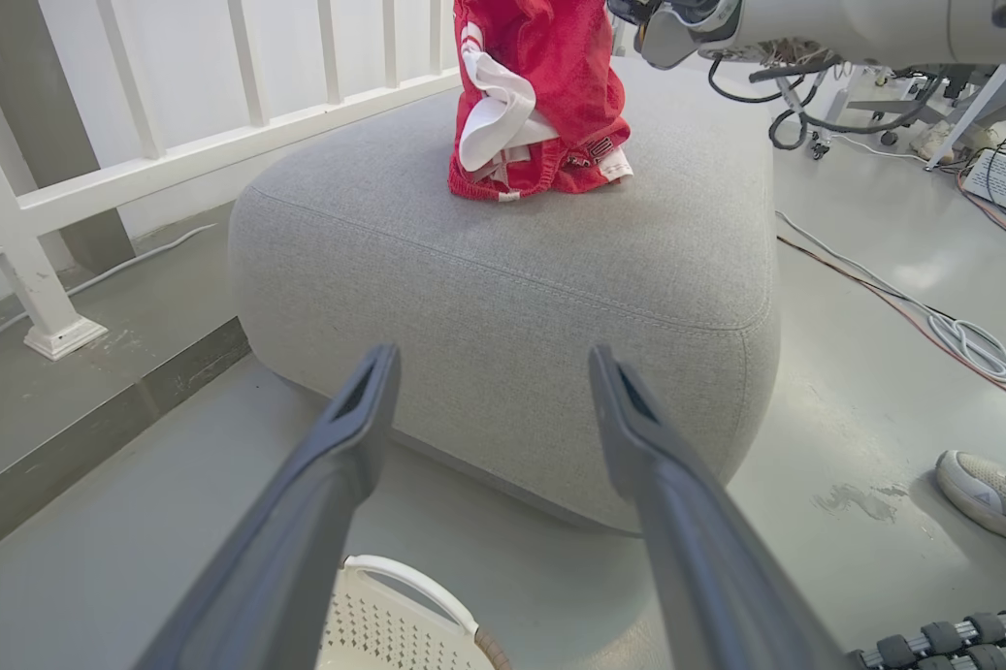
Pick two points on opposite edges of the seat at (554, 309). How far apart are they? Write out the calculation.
Actual span ≈ 52.4 cm
Opposite edges: (267, 366), (779, 266)
Span in pixels = sqrt((779 - 267)^2 + (366 - 266)^2) = 522 px
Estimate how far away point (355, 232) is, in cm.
41.2
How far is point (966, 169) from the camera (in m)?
2.05
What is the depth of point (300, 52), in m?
1.06
